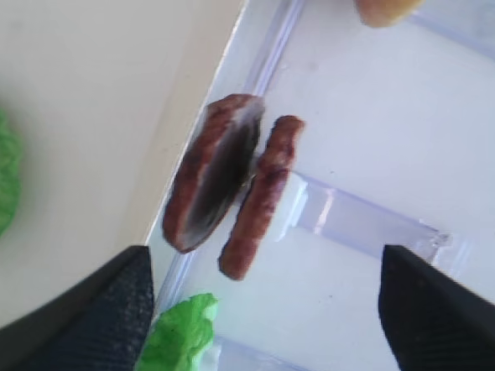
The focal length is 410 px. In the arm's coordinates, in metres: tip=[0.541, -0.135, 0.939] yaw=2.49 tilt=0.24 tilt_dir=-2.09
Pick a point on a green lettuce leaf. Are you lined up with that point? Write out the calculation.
Green lettuce leaf: at (178, 342)
Going straight down, the gripper lands at: (269, 226)
Error right in the image ≈ -0.060 m
Error up in the image ≈ -0.095 m
Image right, in the arm's axes = (cos(yaw), sin(yaw)) = (cos(2.49), sin(2.49)) = (-0.795, 0.606)
Image up, in the arm's axes = (-sin(yaw), cos(yaw)) = (-0.606, -0.795)
Move = error right · image right + error up · image up = -0.060 · (-0.795, 0.606) + (-0.095) · (-0.606, -0.795) = (0.105, 0.039) m
Goal = tip + move = (0.541, -0.135) + (0.105, 0.039) = (0.646, -0.096) m
Distance to move = √(0.105² + 0.039²) = 0.112 m
Lined up (within 0.02 m)? 0.112 ≥ 0.02, so no
